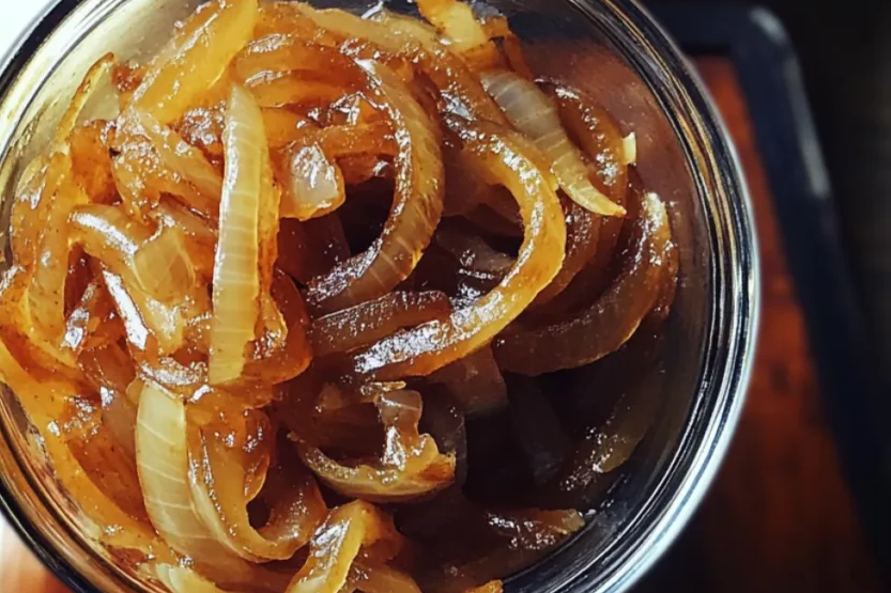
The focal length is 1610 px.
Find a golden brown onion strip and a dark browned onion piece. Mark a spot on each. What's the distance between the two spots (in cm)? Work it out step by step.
Golden brown onion strip: at (517, 283), depth ≈ 19.5 cm
Dark browned onion piece: at (402, 211), depth ≈ 19.7 cm
Gap across the image ≈ 1.6 cm
Depth gap = 19.7 - 19.5 = 0.2 cm
Total distance = √(gap across the image² + depth gap²) = √(1.6² + 0.2²) = 1.6 cm
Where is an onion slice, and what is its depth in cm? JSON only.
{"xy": [239, 238], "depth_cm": 19.2}
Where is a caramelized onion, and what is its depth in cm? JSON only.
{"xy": [333, 312], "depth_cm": 20.0}
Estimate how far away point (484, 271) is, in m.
0.204
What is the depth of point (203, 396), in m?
0.197
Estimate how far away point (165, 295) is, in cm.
19.7
